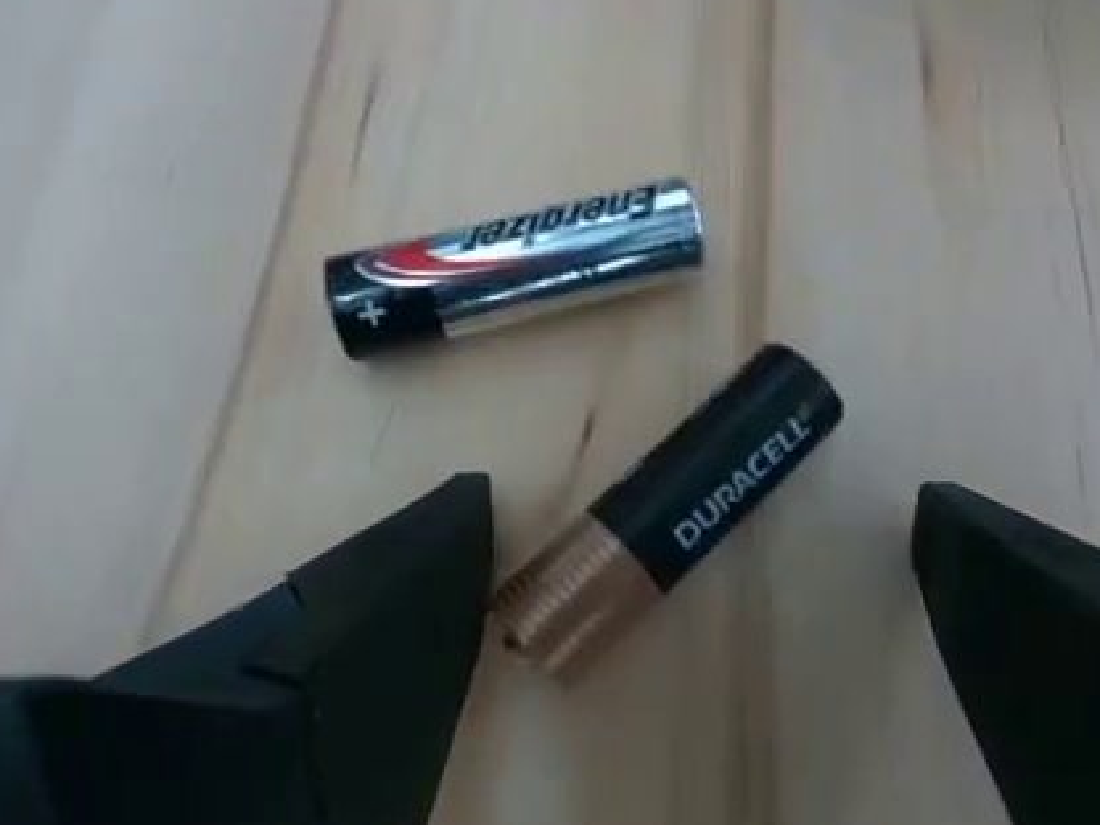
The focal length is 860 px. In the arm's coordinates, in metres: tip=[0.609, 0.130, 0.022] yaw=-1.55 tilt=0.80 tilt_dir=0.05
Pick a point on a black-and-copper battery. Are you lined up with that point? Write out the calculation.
Black-and-copper battery: pixel (665, 519)
Spot straight below the gripper: (711, 524)
Offset right in the image ≈ -0.006 m
Offset up in the image ≈ -0.001 m
Image right, in the arm's axes = (cos(yaw), sin(yaw)) = (cos(-1.55), sin(-1.55)) = (0.021, -1.000)
Image up, in the arm's axes = (-sin(yaw), cos(yaw)) = (1.000, 0.021)
Move = offset right · image right + offset up · image up = -0.006 · (0.021, -1.000) + (-0.001) · (1.000, 0.021) = (-0.001, 0.006) m
Target = tip + move = (0.609, 0.130) + (-0.001, 0.006) = (0.608, 0.136) m
Length of the move = √((-0.001)² + 0.006²) = 0.006 m
Lined up (within 0.02 m)? 0.006 < 0.02, so yes
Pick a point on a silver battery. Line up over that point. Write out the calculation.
Silver battery: pixel (514, 265)
Spot straight below the gripper: (711, 524)
Offset right in the image ≈ -0.024 m
Offset up in the image ≈ 0.031 m
Image right, in the arm's axes = (cos(yaw), sin(yaw)) = (cos(-1.55), sin(-1.55)) = (0.021, -1.000)
Image up, in the arm's axes = (-sin(yaw), cos(yaw)) = (1.000, 0.021)
Move = offset right · image right + offset up · image up = -0.024 · (0.021, -1.000) + 0.031 · (1.000, 0.021) = (0.030, 0.025) m
Target = tip + move = (0.609, 0.130) + (0.030, 0.025) = (0.639, 0.155) m
Length of the move = √(0.030² + 0.025²) = 0.039 m
Lined up already (within 0.02 m)? 0.039 ≥ 0.02, so no
